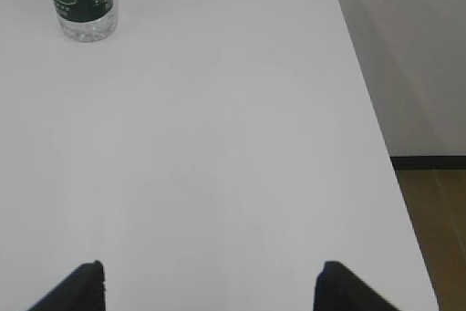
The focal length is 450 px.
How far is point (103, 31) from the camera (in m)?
0.439
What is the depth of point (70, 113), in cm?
41.1
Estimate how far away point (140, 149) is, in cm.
39.5
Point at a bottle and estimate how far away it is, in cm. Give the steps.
Position in the image: (84, 9)
Edge pixels: (56, 12), (117, 12)
Size in the image = 117 - 56 = 61 px
True size ≈ 5.7 cm
Depth = focal length · true size / size in the image = 450 · 5.7 / 61 = 42.0 cm
